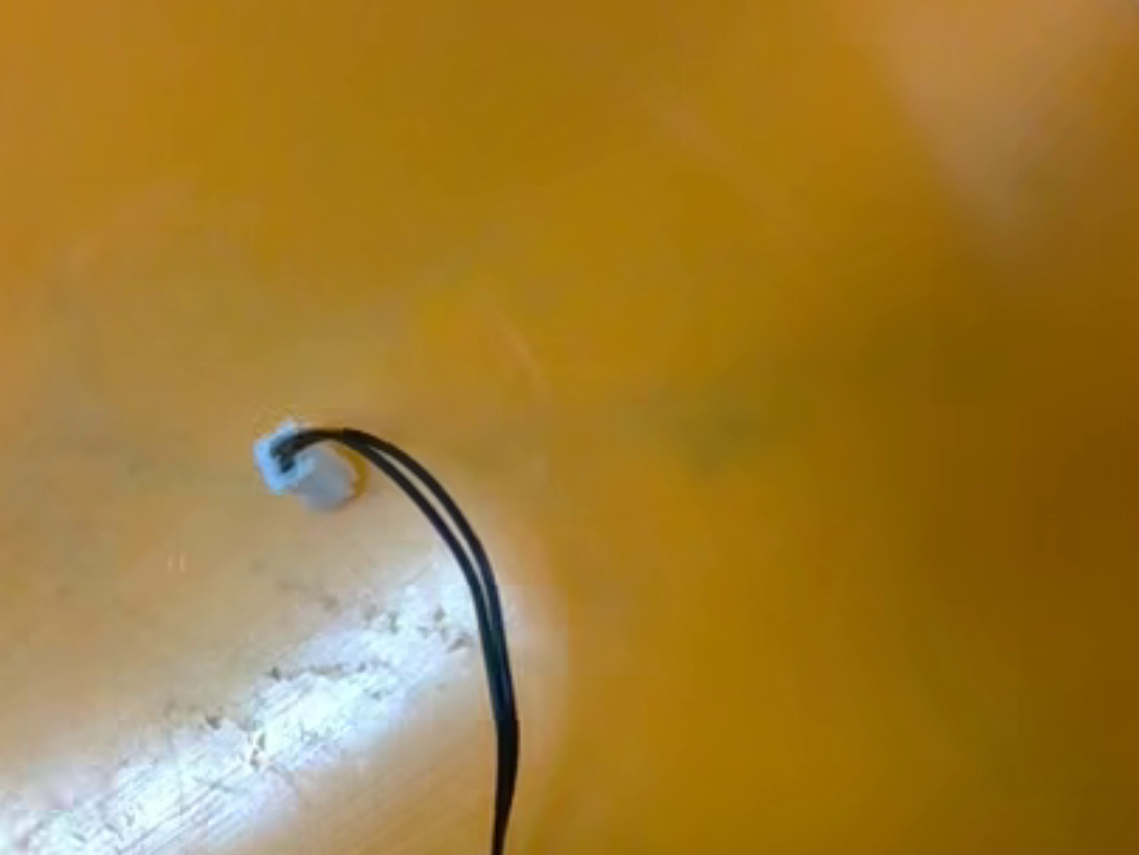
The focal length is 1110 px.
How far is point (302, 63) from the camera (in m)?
0.10
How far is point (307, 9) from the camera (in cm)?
10.1
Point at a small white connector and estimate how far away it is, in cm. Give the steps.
Position in the image: (324, 476)
Opposite edges: (260, 441), (349, 500)
Span in pixels = √((349 − 260)² + (500 − 441)²) = 107 px
Physical span ≈ 1.0 cm
Depth = focal length × physical span / span in pixels = 1110 × 1.0 / 107 = 10.4 cm
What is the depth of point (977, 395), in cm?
10.0
